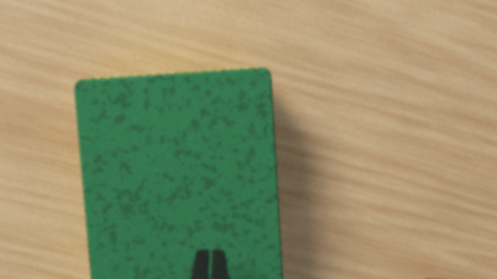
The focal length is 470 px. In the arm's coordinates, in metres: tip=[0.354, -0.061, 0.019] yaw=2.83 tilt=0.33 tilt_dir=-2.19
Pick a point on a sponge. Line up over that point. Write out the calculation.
Sponge: at (177, 201)
Where the gripper would land: (207, 239)
Error right in the picture ≈ -0.011 m
Error up in the picture ≈ 0.015 m
Picture right, in the arm's axes = (cos(yaw), sin(yaw)) = (cos(2.83), sin(2.83)) = (-0.952, 0.307)
Picture up, in the arm's axes = (-sin(yaw), cos(yaw)) = (-0.307, -0.952)
Move = error right · picture right + error up · picture up = -0.011 · (-0.952, 0.307) + 0.015 · (-0.307, -0.952) = (0.006, -0.018) m
Target = tip + move = (0.354, -0.061) + (0.006, -0.018) = (0.360, -0.079) m
Distance to move = √(0.006² + (-0.018)²) = 0.019 m
Lined up to begin with (within 0.02 m)? 0.019 < 0.02, so yes
